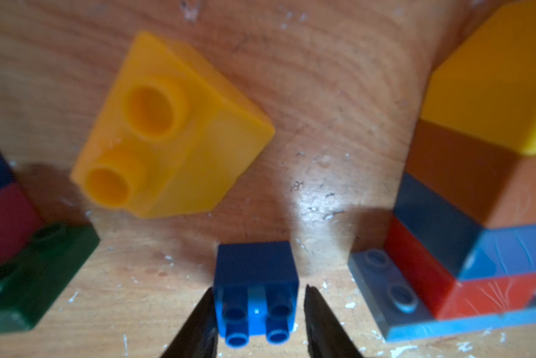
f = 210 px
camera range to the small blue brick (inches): 3.1
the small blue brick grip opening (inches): 1.2
